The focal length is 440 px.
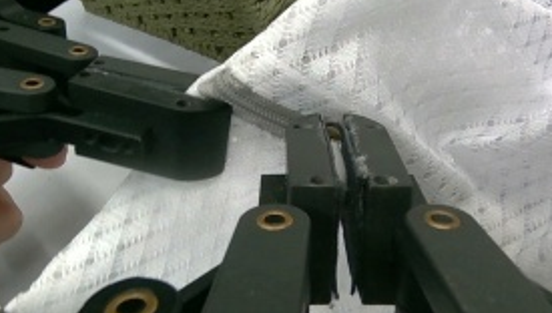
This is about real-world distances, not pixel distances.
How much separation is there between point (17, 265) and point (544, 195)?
232 mm

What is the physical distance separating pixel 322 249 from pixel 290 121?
5.1 cm

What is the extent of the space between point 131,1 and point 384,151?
26.2 centimetres

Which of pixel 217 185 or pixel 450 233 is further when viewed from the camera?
pixel 217 185

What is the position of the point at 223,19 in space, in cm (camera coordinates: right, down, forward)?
(-2.6, -6.9, 21.8)

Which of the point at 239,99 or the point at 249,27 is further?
the point at 249,27

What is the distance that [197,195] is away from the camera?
14.5 cm

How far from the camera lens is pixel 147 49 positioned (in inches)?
12.09

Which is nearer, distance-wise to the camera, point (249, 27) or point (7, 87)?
point (7, 87)

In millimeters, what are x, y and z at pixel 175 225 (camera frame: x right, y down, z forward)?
(-32, 23, 146)

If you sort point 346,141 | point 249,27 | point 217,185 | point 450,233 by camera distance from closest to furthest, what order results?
point 450,233
point 346,141
point 217,185
point 249,27

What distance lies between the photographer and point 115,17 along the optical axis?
340 mm

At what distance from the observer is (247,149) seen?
140mm

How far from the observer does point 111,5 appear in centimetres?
32.8

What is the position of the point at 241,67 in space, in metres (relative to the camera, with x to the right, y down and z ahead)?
(-0.009, -0.024, 0.117)

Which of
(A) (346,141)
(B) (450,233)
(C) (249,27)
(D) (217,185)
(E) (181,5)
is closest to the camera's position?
(B) (450,233)

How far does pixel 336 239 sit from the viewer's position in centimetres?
8.1

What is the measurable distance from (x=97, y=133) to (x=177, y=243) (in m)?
0.051

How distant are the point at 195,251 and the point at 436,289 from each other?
100mm

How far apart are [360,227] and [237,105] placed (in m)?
0.060

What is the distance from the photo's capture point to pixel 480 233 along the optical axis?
0.067 metres

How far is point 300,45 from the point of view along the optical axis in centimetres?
12.3

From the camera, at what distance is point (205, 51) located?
26.3 centimetres
